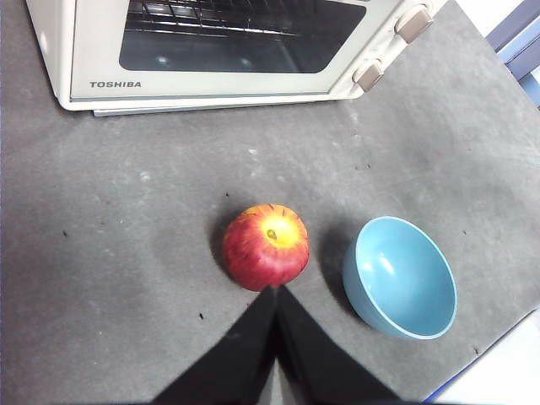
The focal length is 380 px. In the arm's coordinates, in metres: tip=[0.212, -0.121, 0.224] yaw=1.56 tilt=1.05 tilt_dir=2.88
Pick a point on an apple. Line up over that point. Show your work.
Apple: pixel (265, 242)
Where the gripper would land: (162, 403)
Error right in the image ≈ 0.049 m
Error up in the image ≈ 0.107 m
Image right, in the arm's axes = (cos(yaw), sin(yaw)) = (cos(1.56), sin(1.56)) = (0.011, 1.000)
Image up, in the arm's axes = (-sin(yaw), cos(yaw)) = (-1.000, 0.011)
Move = error right × image right + error up × image up = 0.049 × (0.011, 1.000) + 0.107 × (-1.000, 0.011) = (-0.106, 0.050) m
Target = tip + move = (0.212, -0.121) + (-0.106, 0.050) = (0.106, -0.071) m
Length of the move = √((-0.106)² + 0.050²) = 0.117 m
Lined up before moving (within 0.02 m)? 0.117 ≥ 0.02, so no
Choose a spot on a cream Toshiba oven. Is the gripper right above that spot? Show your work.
Cream Toshiba oven: pixel (121, 56)
Where the gripper would land: (162, 403)
Error right in the image ≈ -0.089 m
Error up in the image ≈ 0.221 m
Image right, in the arm's axes = (cos(yaw), sin(yaw)) = (cos(1.56), sin(1.56)) = (0.011, 1.000)
Image up, in the arm's axes = (-sin(yaw), cos(yaw)) = (-1.000, 0.011)
Move = error right × image right + error up × image up = -0.089 × (0.011, 1.000) + 0.221 × (-1.000, 0.011) = (-0.222, -0.087) m
Target = tip + move = (0.212, -0.121) + (-0.222, -0.087) = (-0.010, -0.208) m
Length of the move = √((-0.222)² + (-0.087)²) = 0.238 m
Lined up (within 0.02 m)? 0.238 ≥ 0.02, so no
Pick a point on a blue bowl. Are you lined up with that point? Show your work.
Blue bowl: pixel (398, 278)
Where the gripper would land: (162, 403)
Error right in the image ≈ 0.234 m
Error up in the image ≈ 0.138 m
Image right, in the arm's axes = (cos(yaw), sin(yaw)) = (cos(1.56), sin(1.56)) = (0.011, 1.000)
Image up, in the arm's axes = (-sin(yaw), cos(yaw)) = (-1.000, 0.011)
Move = error right × image right + error up × image up = 0.234 × (0.011, 1.000) + 0.138 × (-1.000, 0.011) = (-0.135, 0.236) m
Target = tip + move = (0.212, -0.121) + (-0.135, 0.236) = (0.077, 0.115) m
Length of the move = √((-0.135)² + 0.236²) = 0.272 m
Lined up (within 0.02 m)? 0.272 ≥ 0.02, so no
